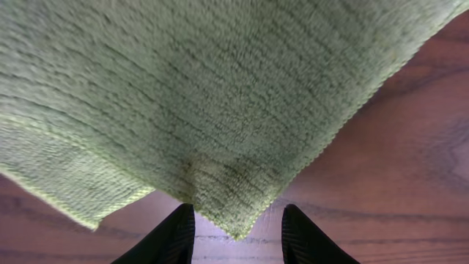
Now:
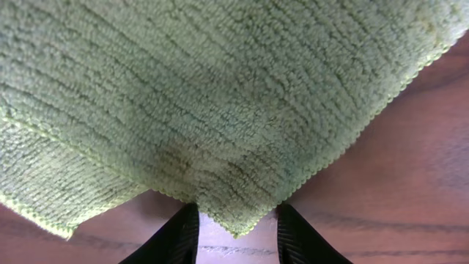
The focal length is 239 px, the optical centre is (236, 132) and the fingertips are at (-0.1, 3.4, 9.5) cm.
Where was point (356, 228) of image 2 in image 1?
[342, 219]
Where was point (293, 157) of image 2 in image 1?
[279, 158]
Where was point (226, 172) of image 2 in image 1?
[222, 174]
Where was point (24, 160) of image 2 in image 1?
[61, 165]
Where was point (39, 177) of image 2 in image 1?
[71, 178]
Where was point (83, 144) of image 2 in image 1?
[105, 151]
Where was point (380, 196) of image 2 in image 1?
[363, 190]
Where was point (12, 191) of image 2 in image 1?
[51, 191]
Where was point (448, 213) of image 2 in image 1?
[426, 204]
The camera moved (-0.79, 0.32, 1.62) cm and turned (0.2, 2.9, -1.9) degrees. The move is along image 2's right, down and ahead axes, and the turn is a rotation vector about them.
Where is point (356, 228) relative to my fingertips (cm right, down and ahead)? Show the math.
In image 1: (342, 219)
Lens distortion: small
Corrected for the turn = (342, 219) rotated by (-0.2, -2.9, 1.9) degrees = (325, 221)
Disparity in x = 325 - 356 = -31 px
Pixels from centre = 325 - 236 = 89 px
Depth = (focal length × move right - pixels from centre × move ahead) / disparity = (239 × (-0.79) - 89 × 1.62) / (-31) = (-188.81 - 144.18) / (-31) = -332.99 / (-31) = 10.7 cm
Right of the camera = (x - centre x) × depth / focal length = (356 - 236) × 10.7 / 239 = 5.4 cm
Down from the camera = (y - centre y) × depth / focal length = (228 - 132) × 10.7 / 239 = 4.3 cm
From the fingertips = (right, down, depth) - fingertips = (5.4, 4.3, 10.7) - (-0.1, 3.4, 9.5) = (5.5, 0.9, 1.2) cm
If I closed now, would that point be between the fingertips? no
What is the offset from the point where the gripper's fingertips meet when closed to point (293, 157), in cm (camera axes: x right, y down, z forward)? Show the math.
In image 1: (279, 158)
Lens distortion: small
Corrected for the turn = (279, 158) rotated by (-0.2, -2.9, 1.9) degrees = (266, 160)
Disparity in x = 266 - 293 = -27 px
Pixels from centre = 266 - 236 = 30 px
Depth = (focal length × move right - pixels from centre × move ahead) / disparity = (239 × (-0.79) - 30 × 1.62) / (-27) = (-188.81 - 48.6) / (-27) = -237.41 / (-27) = 8.8 cm
Right of the camera = (x - centre x) × depth / focal length = (293 - 236) × 8.8 / 239 = 2.1 cm
Down from the camera = (y - centre y) × depth / focal length = (157 - 132) × 8.8 / 239 = 0.9 cm
From the fingertips = (right, down, depth) - fingertips = (2.1, 0.9, 8.8) - (-0.1, 3.4, 9.5) = (2.2, -2.5, -0.7) cm
If I closed now, would that point be between the fingertips? no
